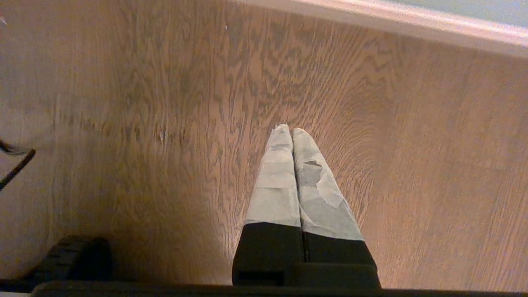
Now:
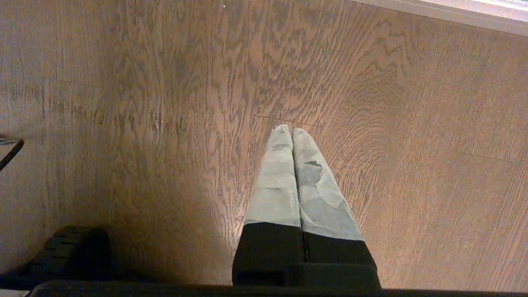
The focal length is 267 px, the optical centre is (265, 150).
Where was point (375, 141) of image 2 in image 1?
[368, 151]
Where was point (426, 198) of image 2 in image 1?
[419, 206]
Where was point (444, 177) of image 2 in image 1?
[435, 186]
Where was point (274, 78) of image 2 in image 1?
[272, 92]
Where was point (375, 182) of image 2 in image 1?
[369, 191]
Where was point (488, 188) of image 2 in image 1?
[478, 196]
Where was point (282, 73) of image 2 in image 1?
[280, 87]
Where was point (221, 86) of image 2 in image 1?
[223, 99]
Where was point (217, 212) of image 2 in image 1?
[217, 221]
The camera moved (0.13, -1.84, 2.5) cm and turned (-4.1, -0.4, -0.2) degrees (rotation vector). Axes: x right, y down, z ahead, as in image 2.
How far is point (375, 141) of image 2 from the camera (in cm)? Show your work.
Match in image 1: (368, 151)
Lens distortion: small
With the camera's turn undone = (368, 151) rotated by (4.1, 0.4, 0.2) degrees = (370, 132)
Disparity in y = 132 − 141 = -9 px, too small to triangulate
Depth by eye ≈ 50.2 cm
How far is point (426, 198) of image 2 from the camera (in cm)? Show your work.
Match in image 1: (419, 206)
Lens distortion: small
With the camera's turn undone = (419, 206) rotated by (4.1, 0.4, 0.2) degrees = (419, 187)
Disparity in y = 187 − 198 = -11 px
Pixels from centre = 187 − 150 = 37 px
Depth = (focal length × move down − pixels from centre × move ahead) / disparity = (267 × (-1.84) − 37 × 2.5) / (-11) = (-491.28 − 92.5) / (-11) = -583.78 / (-11) = 53.1 cm
